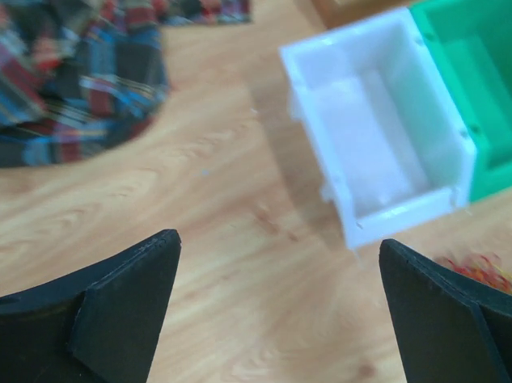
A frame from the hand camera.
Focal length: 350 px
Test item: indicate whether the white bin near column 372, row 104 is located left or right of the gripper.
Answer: Right.
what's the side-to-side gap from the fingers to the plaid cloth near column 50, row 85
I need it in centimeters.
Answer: Left by 23.6 cm.
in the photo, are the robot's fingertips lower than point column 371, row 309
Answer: No.
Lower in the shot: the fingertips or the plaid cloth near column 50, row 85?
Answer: The fingertips.
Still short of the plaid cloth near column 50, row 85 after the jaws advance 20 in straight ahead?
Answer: No.
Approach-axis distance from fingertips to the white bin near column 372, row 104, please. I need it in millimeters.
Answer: 233 mm.
